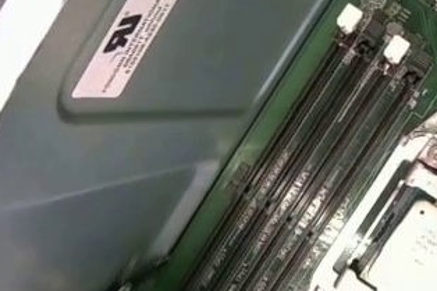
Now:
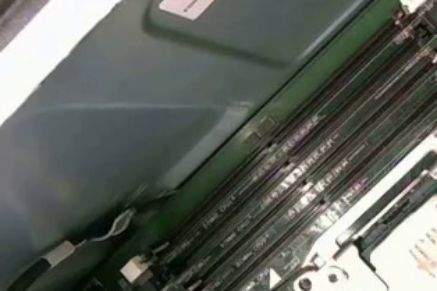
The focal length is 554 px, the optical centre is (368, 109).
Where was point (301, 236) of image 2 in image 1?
[298, 271]
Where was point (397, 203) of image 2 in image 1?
[382, 219]
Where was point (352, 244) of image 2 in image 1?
[349, 268]
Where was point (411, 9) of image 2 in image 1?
[349, 28]
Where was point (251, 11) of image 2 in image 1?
[180, 73]
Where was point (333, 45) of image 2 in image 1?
[285, 80]
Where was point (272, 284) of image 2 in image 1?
out of view
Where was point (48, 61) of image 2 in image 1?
out of view
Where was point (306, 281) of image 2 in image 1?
out of view
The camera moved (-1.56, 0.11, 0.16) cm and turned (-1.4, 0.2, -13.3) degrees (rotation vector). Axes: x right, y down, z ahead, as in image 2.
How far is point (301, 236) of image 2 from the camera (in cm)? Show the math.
Same point in image 1: (298, 271)
Lens distortion: small
Without the rotation = (298, 271) rotated by (1.4, -0.2, 13.3) degrees = (263, 236)
Disparity in x = 263 - 301 = -38 px
Pixels from centre = 263 - 368 = -105 px
Depth = (focal length * move right - pixels from centre * move ahead) / disparity = (554 * (-1.56) - (-105) * 0.16) / (-38) = (-864.24 - (-16.8)) / (-38) = -847.44 / (-38) = 22.3 cm
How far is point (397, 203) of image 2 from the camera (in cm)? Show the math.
Same point in image 1: (382, 219)
Lens distortion: small
Without the rotation = (382, 219) rotated by (1.4, -0.2, 13.3) degrees = (356, 205)
Disparity in x = 356 - 397 = -41 px
Pixels from centre = 356 - 368 = -12 px
Depth = (focal length * move right - pixels from centre * move ahead) / disparity = (554 * (-1.56) - (-12) * 0.16) / (-41) = (-864.24 - (-1.92)) / (-41) = -862.32 / (-41) = 21.0 cm
